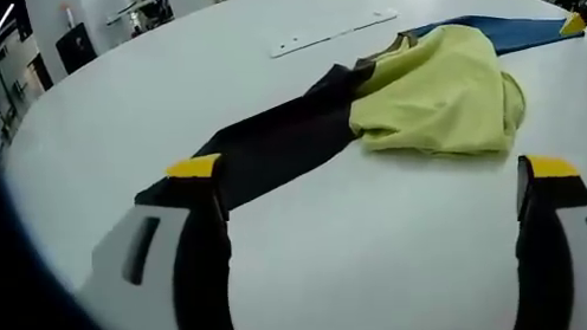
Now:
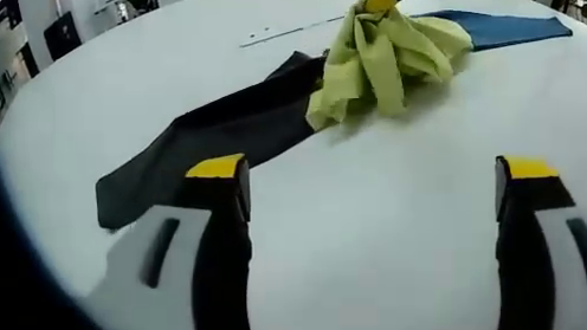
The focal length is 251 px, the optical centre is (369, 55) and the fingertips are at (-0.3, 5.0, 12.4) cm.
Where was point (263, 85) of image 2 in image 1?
[306, 98]
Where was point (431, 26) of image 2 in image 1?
[455, 34]
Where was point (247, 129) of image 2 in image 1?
[289, 140]
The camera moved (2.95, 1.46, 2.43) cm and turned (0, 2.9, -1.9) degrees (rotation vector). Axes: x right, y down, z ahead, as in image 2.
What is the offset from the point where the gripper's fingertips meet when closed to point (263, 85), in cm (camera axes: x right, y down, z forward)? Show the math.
Same point in image 1: (306, 98)
Lens distortion: too large to triangulate
Depth ≈ 27.0 cm
Right of the camera ≈ -12.3 cm
Down from the camera ≈ 3.5 cm
Offset = (right, down, depth) − fingertips = (-12.3, 3.5, 27.0) − (-0.3, 5.0, 12.4) = (-12.0, -1.5, 14.6) cm
Would the fingertips close on that exact spot? no
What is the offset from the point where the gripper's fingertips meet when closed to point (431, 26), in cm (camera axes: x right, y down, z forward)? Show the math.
Same point in image 1: (455, 34)
Lens distortion: too large to triangulate
Depth ≈ 34.9 cm
Right of the camera ≈ 8.8 cm
Down from the camera ≈ -4.1 cm
Offset = (right, down, depth) − fingertips = (8.8, -4.1, 34.9) − (-0.3, 5.0, 12.4) = (9.1, -9.1, 22.5) cm
Would the fingertips close on that exact spot? no
